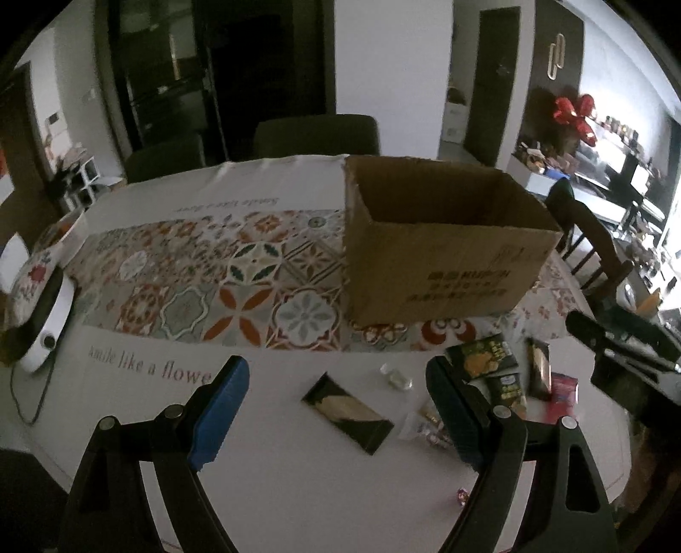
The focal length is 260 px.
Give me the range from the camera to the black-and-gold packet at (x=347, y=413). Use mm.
235mm.
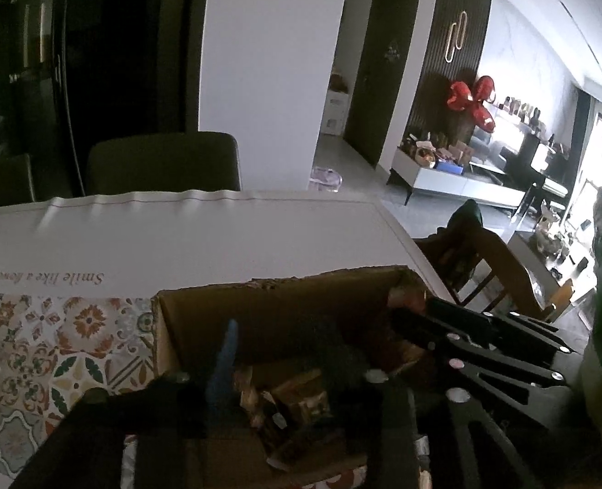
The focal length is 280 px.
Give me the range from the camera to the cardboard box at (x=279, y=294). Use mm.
220mm.
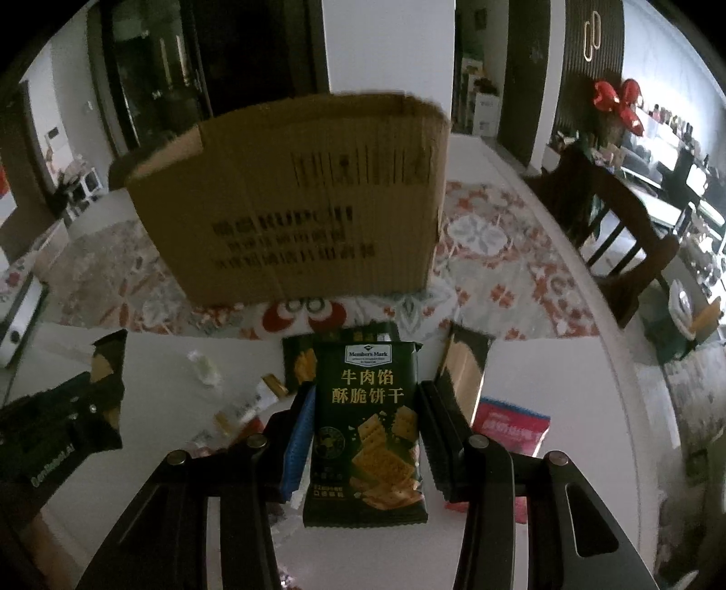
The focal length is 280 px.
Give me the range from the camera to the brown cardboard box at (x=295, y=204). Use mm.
165mm.
